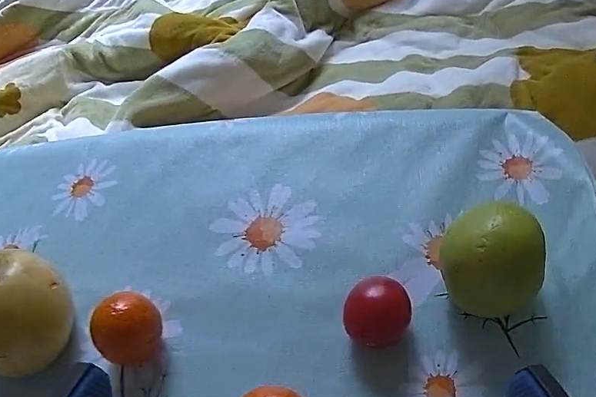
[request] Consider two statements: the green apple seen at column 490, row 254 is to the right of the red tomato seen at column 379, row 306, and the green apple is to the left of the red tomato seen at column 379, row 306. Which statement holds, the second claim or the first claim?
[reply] the first claim
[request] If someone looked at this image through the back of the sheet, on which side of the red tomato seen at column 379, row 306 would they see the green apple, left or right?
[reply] left
